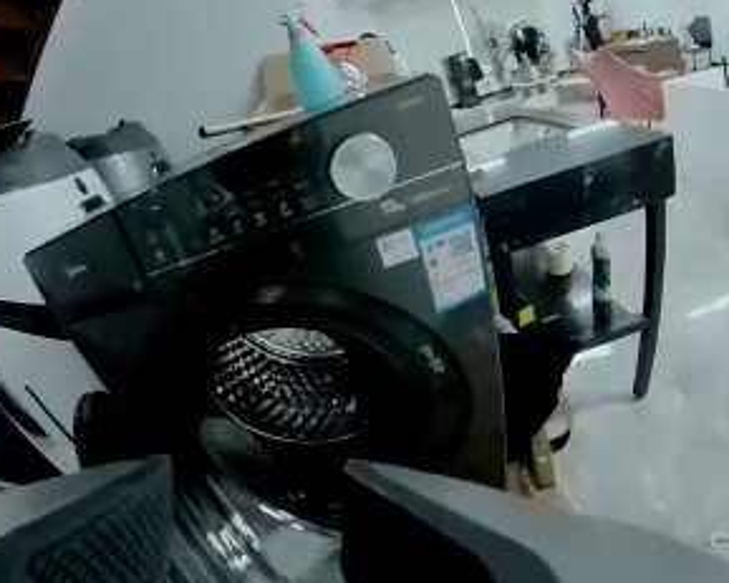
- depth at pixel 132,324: 0.444 meters
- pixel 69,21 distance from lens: 1.184 meters
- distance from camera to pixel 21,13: 0.999 meters
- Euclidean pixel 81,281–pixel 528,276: 1.393 meters
